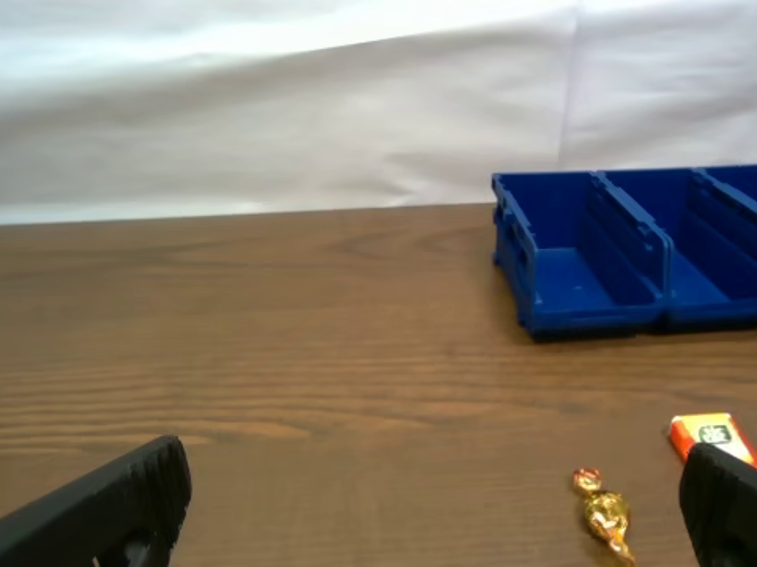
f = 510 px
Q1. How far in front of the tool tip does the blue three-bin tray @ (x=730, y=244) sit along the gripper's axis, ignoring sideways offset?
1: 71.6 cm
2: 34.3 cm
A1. 2: 34.3 cm

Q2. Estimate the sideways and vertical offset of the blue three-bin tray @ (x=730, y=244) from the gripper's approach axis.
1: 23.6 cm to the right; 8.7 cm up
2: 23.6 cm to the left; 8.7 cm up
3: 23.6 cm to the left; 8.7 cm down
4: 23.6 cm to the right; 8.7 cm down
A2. 4: 23.6 cm to the right; 8.7 cm down

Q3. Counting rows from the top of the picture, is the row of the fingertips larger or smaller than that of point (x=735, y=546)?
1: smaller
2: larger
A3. 1: smaller

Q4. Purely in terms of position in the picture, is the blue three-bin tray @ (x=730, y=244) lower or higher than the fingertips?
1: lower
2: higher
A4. 2: higher

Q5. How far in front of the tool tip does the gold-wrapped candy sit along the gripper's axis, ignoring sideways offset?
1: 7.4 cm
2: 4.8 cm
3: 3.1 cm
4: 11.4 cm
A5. 4: 11.4 cm

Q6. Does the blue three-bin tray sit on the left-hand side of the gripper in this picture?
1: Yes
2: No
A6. 2: No

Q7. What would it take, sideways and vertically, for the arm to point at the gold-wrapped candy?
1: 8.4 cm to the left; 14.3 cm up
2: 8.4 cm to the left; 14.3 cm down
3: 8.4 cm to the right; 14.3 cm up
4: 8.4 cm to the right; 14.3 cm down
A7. 4: 8.4 cm to the right; 14.3 cm down

